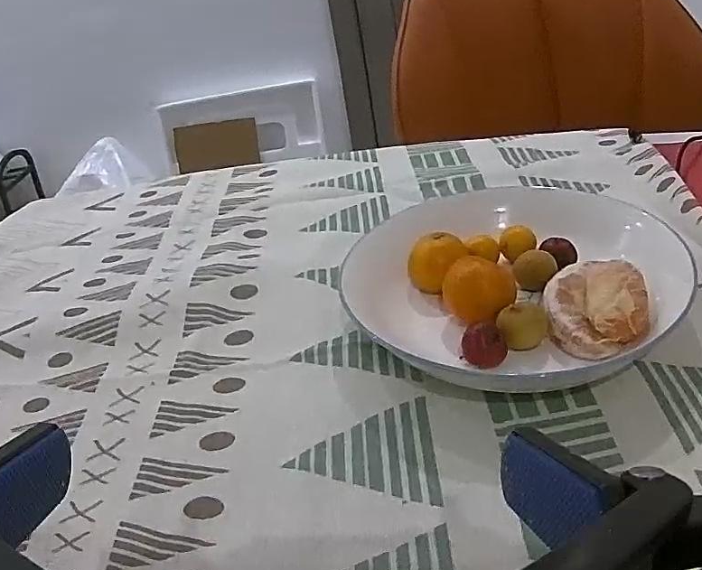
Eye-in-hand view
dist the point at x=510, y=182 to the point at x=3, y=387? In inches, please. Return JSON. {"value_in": 16.5}
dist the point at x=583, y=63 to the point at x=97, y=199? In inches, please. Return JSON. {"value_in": 26.0}
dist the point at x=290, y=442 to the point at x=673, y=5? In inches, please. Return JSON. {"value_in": 32.4}
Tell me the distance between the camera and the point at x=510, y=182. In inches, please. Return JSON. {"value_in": 21.7}
